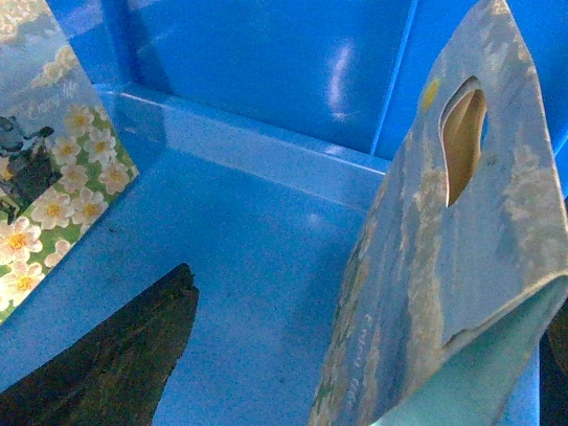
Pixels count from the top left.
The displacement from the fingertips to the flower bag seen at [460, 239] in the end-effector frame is 18 mm to the right, 18 mm up and 7 mm back.
